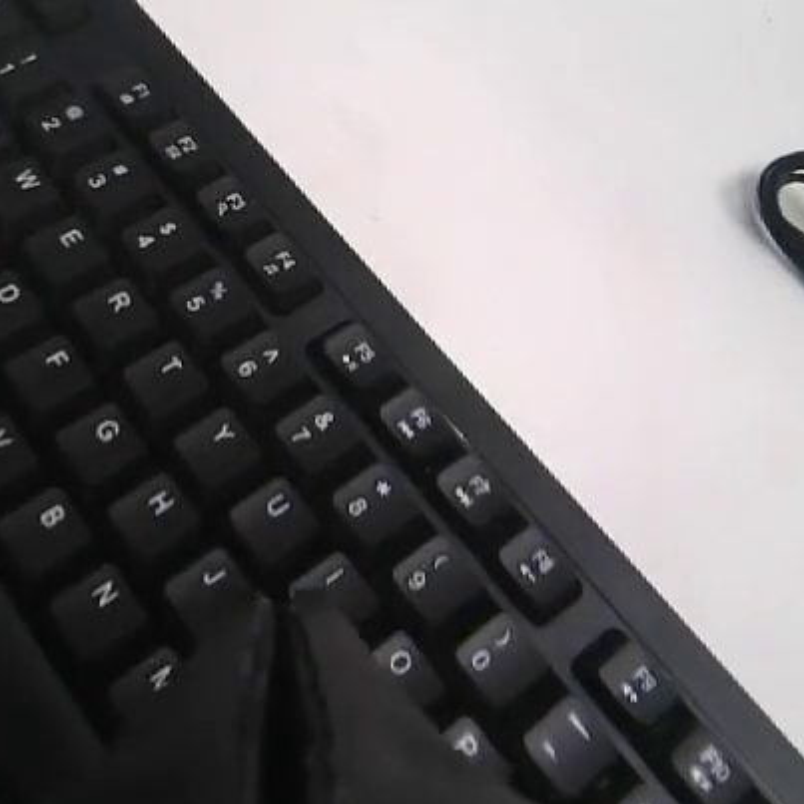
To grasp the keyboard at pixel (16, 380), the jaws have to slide left.
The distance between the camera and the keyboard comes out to 202 mm.
